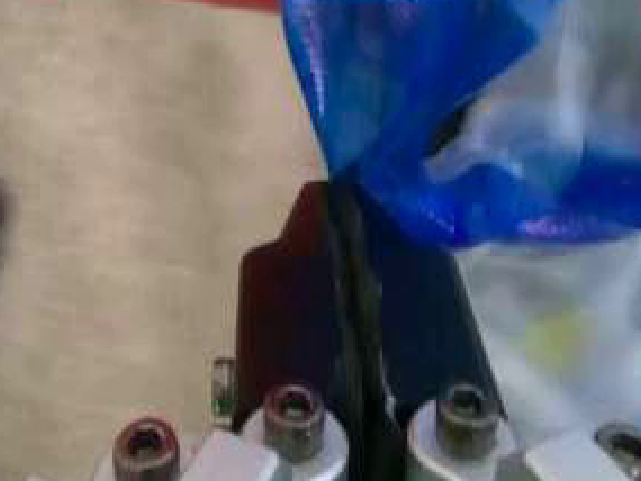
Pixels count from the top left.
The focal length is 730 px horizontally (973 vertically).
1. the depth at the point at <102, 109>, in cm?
About 51.3 centimetres from the camera.
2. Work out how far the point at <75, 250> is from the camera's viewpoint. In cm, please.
46.4 centimetres from the camera.
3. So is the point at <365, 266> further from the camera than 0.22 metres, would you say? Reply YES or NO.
NO
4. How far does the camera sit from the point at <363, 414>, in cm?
Maybe 10.0 centimetres.
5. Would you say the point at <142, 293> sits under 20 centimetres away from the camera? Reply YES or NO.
NO
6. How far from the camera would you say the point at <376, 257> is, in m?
The depth is 0.117 metres.
